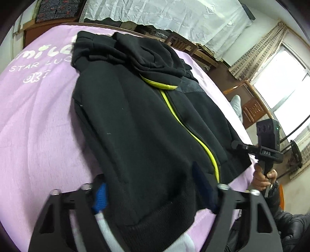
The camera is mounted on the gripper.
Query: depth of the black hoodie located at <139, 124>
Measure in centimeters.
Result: roughly 14.7 cm
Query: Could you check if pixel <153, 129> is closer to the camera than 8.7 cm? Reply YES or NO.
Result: NO
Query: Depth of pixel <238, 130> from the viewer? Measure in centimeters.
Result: roughly 37.6 cm
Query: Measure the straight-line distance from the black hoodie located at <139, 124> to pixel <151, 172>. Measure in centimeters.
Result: roughly 6.0 cm
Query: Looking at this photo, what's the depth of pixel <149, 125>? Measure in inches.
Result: roughly 5.9 in
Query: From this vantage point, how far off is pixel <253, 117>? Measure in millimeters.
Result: roughly 740 mm
